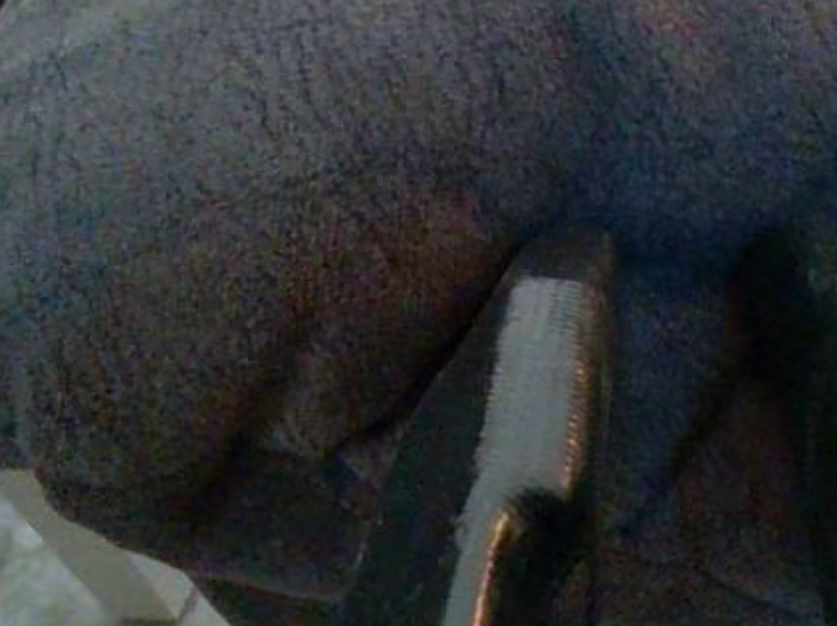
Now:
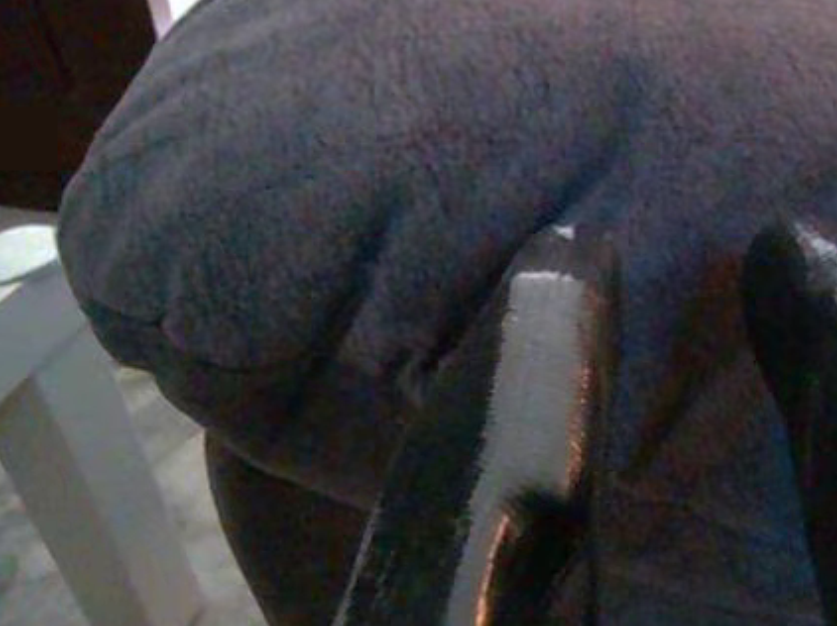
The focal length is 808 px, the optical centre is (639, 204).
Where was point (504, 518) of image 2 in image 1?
on the gripper
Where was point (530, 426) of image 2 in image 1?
on the gripper
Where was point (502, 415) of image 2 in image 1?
on the gripper
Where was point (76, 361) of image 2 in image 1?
hidden
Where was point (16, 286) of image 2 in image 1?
out of view
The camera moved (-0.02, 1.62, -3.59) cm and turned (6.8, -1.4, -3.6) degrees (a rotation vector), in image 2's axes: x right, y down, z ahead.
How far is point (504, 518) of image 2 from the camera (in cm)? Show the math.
Same point in image 1: it moves with the camera, so can't triangulate
Estimated depth ≈ 5.7 cm
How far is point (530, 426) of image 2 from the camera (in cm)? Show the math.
Same point in image 1: it moves with the camera, so can't triangulate
Estimated depth ≈ 6.2 cm
